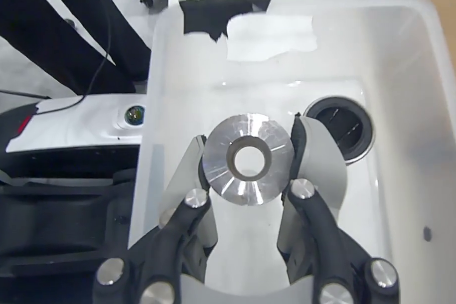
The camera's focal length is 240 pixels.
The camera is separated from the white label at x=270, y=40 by 19.7 cm.
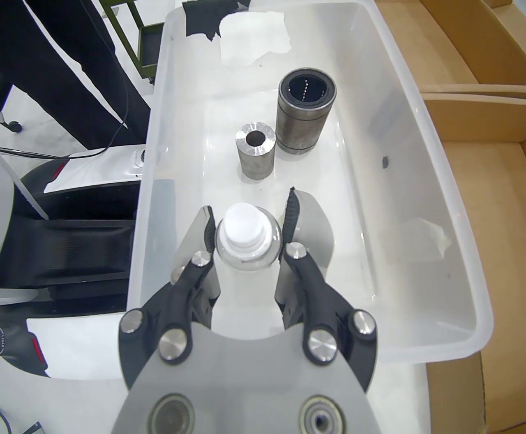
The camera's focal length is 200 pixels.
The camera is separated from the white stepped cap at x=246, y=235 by 9.3 cm.
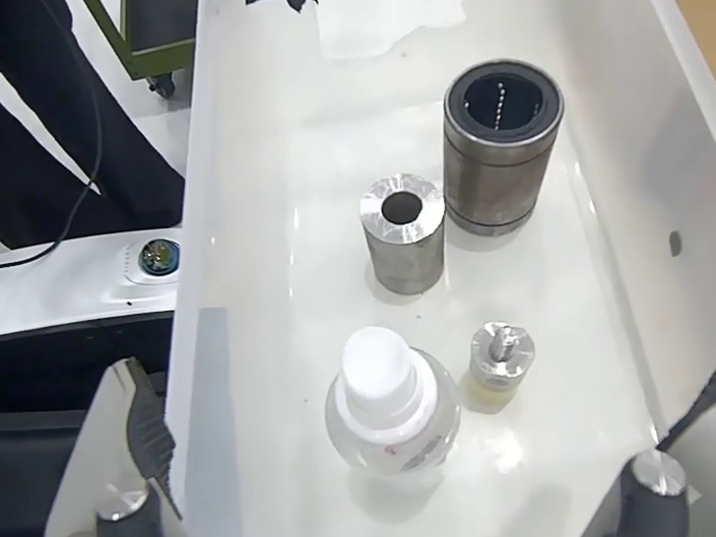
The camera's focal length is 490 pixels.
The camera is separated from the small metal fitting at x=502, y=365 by 18.9 cm.
